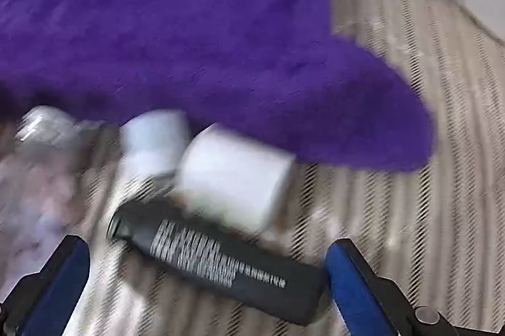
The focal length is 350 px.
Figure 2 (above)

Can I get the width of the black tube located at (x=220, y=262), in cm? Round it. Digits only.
2
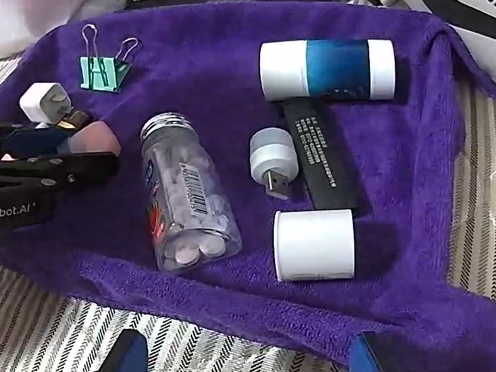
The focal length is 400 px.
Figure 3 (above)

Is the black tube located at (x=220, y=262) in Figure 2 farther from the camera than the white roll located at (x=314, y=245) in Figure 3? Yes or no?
No.
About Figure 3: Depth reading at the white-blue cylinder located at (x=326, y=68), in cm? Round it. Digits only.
20
